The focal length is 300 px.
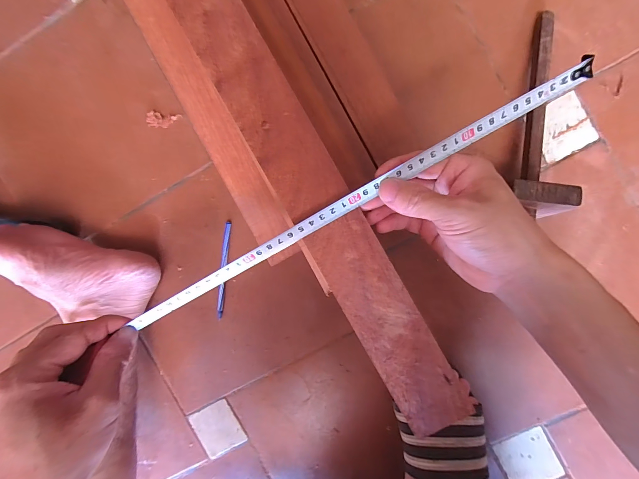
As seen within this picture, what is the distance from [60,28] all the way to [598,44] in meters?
0.736

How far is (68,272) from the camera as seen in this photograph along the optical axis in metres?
0.378

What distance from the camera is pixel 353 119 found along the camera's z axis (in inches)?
13.53

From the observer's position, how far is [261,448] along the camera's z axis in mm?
434

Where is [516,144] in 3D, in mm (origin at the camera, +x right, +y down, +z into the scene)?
(253, -122, 380)

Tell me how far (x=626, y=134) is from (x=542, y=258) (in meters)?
0.323

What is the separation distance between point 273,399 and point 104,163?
0.421m

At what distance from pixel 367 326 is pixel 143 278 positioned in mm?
313

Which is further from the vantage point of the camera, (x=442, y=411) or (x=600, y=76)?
(x=600, y=76)

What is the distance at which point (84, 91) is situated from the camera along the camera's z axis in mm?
426

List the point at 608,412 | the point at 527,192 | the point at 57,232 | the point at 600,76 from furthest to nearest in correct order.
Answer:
the point at 57,232
the point at 600,76
the point at 527,192
the point at 608,412

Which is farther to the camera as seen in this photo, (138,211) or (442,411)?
(138,211)

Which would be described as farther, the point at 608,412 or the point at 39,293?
the point at 39,293

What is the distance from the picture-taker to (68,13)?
0.439 m

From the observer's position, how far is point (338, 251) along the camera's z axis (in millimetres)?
247

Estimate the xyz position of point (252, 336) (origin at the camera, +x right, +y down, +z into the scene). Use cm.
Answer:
(-9.6, 13.9, 42.7)

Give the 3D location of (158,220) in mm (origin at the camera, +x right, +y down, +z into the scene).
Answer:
(-238, -28, 437)

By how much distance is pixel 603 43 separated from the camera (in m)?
0.366

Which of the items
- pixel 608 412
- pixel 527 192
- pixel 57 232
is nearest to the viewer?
pixel 608 412

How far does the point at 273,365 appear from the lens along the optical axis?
0.427 metres

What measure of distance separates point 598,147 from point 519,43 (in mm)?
163

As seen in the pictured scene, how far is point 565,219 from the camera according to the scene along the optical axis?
378 millimetres

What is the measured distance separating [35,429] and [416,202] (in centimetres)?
28.7
